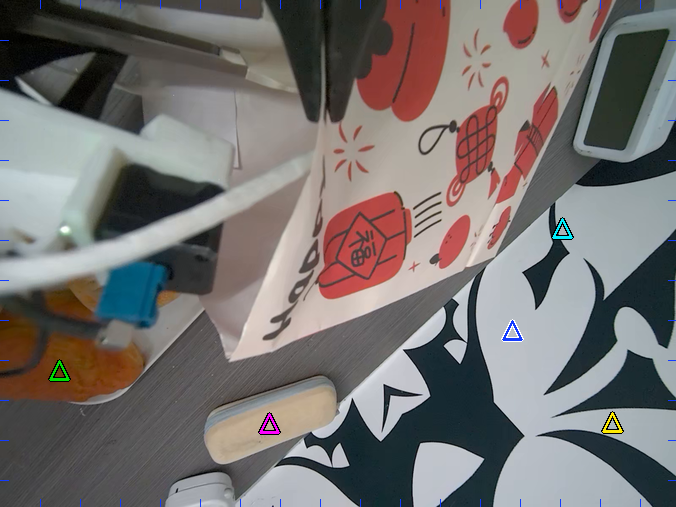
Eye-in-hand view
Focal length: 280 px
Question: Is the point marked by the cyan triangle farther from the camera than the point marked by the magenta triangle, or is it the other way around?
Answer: the point marked by the cyan triangle

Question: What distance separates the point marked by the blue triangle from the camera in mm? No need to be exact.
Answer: 418 mm

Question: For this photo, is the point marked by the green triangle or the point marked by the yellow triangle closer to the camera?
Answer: the point marked by the green triangle

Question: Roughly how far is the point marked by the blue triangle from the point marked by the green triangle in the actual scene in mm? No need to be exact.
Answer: 524 mm

